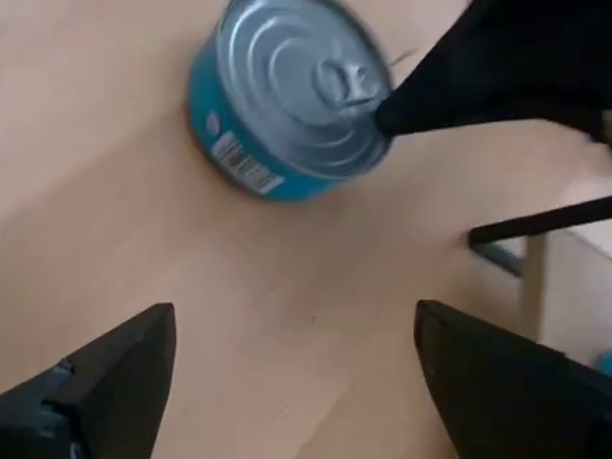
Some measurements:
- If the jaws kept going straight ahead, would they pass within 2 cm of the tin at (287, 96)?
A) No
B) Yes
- A) No
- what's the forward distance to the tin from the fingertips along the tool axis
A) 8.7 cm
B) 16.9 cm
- A) 8.7 cm
